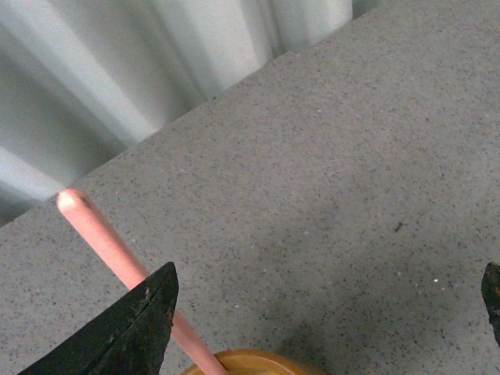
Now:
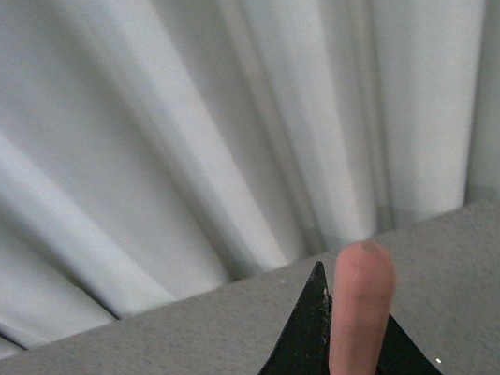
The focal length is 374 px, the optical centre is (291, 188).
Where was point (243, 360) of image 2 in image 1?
[15, 323]
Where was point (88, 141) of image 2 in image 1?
out of view
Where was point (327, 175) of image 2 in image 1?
[51, 43]
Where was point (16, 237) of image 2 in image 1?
out of view
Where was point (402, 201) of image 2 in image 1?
[199, 75]
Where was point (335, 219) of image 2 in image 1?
[107, 112]
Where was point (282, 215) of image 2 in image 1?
[16, 119]
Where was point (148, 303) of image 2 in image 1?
out of view
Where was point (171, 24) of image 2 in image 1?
out of view
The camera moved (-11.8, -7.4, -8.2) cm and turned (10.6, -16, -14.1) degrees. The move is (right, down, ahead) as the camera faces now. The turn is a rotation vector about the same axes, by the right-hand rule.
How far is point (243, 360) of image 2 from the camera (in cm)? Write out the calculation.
In image 1: (15, 323)
Lens distortion: small
Corrected for the turn = (15, 323) rotated by (-10.6, 16, 14.1) degrees = (111, 323)
Disparity in x = 111 − 243 = -132 px
Pixels from centre = 111 − 291 = -180 px
Depth = (focal length × move right − pixels from centre × move ahead) ÷ disparity = (374 × (-11.8) − (-180) × (-8.2)) ÷ (-132) = (-4413.2 − 1476) ÷ (-132) = -5889.2 ÷ (-132) = 44.6 cm
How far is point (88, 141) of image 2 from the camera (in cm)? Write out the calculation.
In image 1: out of view, so can't triangulate
Depth by eye ≈ 33.1 cm
